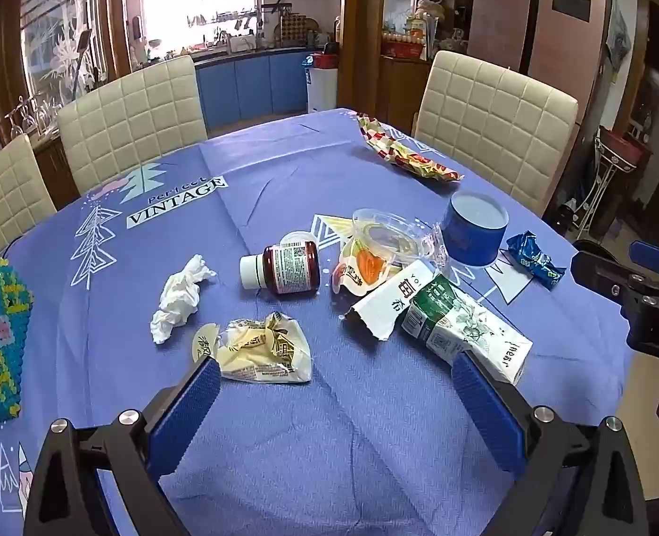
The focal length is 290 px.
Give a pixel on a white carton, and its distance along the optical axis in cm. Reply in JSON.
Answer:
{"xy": [391, 304], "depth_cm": 22.3}

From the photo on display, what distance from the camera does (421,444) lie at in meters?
0.173

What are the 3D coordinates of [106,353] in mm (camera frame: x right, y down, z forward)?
(-221, 82, 215)

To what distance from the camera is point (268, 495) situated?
149 mm

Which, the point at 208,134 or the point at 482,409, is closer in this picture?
the point at 482,409

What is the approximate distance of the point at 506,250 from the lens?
30.8 cm

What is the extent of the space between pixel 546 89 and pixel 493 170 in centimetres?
24.6

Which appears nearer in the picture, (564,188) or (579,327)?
(579,327)

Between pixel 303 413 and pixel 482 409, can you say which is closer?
pixel 482 409

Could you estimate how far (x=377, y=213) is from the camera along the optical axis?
13.93 inches

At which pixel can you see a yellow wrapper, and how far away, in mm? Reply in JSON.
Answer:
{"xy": [261, 351], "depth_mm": 206}

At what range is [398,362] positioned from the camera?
0.221 m

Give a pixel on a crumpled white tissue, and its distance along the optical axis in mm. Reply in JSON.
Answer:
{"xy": [178, 299], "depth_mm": 210}

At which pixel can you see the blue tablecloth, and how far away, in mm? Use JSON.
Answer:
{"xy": [289, 448], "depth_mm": 174}

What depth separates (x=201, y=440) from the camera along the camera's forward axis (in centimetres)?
17.3

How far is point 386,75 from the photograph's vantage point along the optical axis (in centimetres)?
154.1

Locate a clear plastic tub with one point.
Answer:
(386, 238)

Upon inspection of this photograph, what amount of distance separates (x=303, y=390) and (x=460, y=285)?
0.604 ft

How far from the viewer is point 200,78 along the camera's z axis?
2176 mm

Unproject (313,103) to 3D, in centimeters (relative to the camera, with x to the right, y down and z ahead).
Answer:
(-13.2, -131.4, 204.7)

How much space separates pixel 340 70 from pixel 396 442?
215.7 cm

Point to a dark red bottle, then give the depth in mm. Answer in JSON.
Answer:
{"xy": [284, 269], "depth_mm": 241}

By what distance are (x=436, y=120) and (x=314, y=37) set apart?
10.484ft
